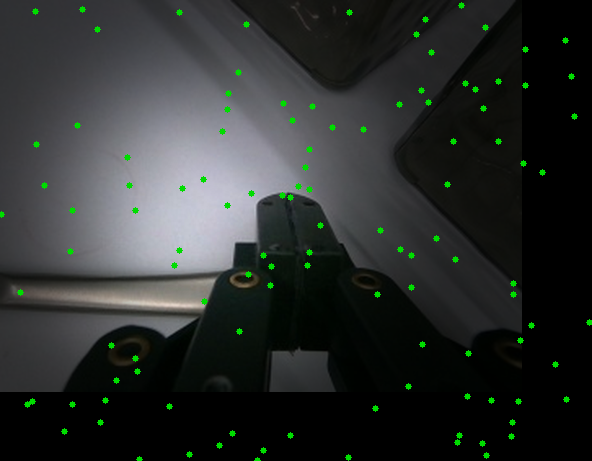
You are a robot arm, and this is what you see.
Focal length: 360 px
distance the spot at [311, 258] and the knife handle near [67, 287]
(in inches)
3.1 in
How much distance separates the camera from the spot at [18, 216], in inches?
Maybe 4.6 in.
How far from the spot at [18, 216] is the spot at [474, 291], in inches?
About 6.0 in, straight-line.
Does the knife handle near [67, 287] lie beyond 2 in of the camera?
yep
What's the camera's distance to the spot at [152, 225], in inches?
It's 4.6 in away.
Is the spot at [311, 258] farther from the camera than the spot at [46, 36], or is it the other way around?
The farther one is the spot at [46, 36].
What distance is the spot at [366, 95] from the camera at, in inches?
5.4 in or so.
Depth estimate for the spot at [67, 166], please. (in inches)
Close to 4.9 in.
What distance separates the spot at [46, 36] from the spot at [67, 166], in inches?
The distance is about 2.4 in.
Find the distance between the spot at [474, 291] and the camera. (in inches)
Roughly 4.5 in.
